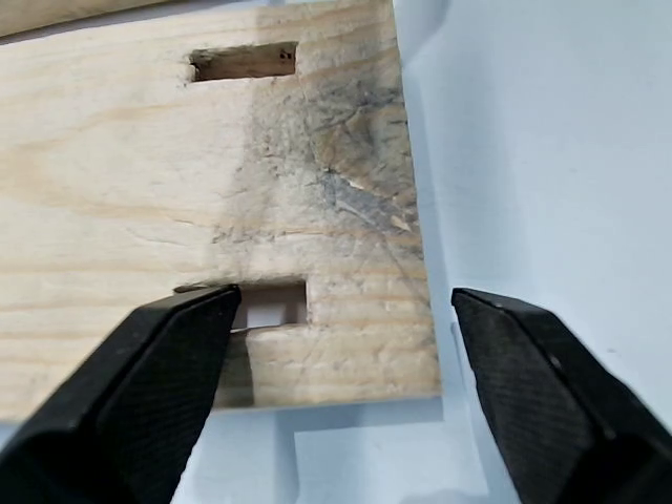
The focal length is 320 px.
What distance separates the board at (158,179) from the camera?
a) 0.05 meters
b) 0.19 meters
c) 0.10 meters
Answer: c) 0.10 meters
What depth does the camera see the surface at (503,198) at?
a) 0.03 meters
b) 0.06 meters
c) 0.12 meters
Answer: c) 0.12 meters
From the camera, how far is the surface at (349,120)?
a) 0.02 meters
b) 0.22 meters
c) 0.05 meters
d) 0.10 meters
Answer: d) 0.10 meters
